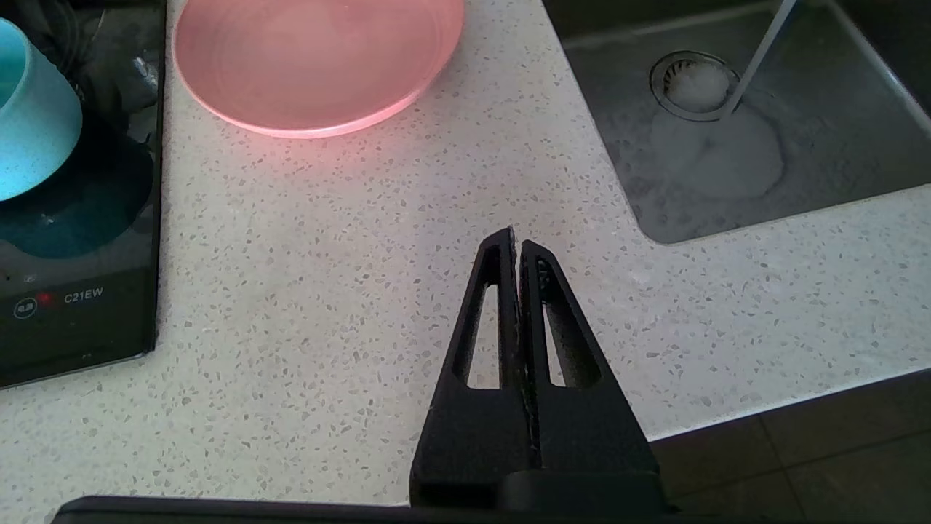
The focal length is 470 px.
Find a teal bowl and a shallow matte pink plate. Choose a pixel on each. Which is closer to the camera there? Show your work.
Teal bowl: at (40, 104), depth ≈ 28.9 cm
Shallow matte pink plate: at (305, 68), depth ≈ 34.2 cm
Comparison: 28.9 < 34.2
Closer: teal bowl
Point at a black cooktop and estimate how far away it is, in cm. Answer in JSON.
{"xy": [78, 224], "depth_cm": 29.8}
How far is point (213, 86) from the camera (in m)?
0.313
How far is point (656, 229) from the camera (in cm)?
28.5
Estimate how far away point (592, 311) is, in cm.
26.6
